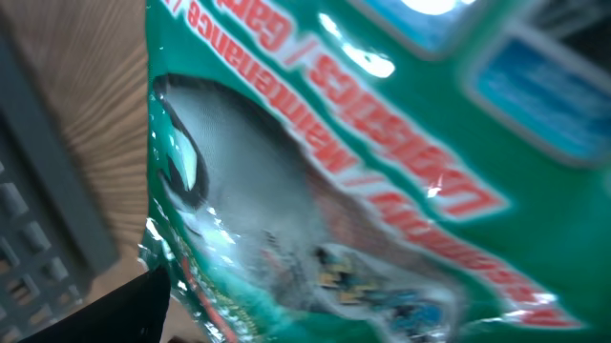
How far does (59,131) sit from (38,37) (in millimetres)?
84

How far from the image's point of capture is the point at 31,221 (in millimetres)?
250

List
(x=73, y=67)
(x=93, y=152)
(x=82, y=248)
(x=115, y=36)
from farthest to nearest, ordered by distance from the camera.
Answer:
1. (x=82, y=248)
2. (x=93, y=152)
3. (x=73, y=67)
4. (x=115, y=36)

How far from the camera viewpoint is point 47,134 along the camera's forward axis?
26.2 cm

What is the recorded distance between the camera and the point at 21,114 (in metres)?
0.250

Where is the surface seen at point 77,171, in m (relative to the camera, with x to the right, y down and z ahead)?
(-0.203, 0.001, 0.277)

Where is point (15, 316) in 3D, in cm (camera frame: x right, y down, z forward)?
(-22.2, 11.3, 23.8)

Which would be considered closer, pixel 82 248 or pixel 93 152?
pixel 93 152

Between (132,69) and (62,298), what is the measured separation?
0.227m

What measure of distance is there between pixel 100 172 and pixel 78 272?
0.100 m

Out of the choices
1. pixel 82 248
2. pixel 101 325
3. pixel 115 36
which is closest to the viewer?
pixel 101 325

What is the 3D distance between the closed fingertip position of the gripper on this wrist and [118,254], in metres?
0.288

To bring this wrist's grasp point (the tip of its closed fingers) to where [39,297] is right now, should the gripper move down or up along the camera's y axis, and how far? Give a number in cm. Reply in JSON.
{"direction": "down", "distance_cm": 6.9}

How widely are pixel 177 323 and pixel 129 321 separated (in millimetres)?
254

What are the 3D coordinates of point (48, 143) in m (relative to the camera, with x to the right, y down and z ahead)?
(-0.217, -0.023, 0.262)

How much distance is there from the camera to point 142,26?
0.139m

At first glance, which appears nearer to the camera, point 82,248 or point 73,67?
point 73,67

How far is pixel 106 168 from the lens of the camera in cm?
23.5

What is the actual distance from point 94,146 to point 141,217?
64 mm

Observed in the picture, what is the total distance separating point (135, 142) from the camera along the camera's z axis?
190 millimetres

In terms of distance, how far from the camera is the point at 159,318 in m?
0.089

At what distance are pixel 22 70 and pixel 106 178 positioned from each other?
0.377ft

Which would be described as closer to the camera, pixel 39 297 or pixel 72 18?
pixel 72 18

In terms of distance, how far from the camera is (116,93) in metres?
0.178

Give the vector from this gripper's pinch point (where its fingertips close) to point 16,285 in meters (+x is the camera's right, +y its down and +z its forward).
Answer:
(-0.223, 0.055, 0.145)

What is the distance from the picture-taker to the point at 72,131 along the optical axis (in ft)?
0.815

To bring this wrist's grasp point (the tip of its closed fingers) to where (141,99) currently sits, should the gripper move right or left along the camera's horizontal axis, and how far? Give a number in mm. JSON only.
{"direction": "left", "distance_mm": 86}
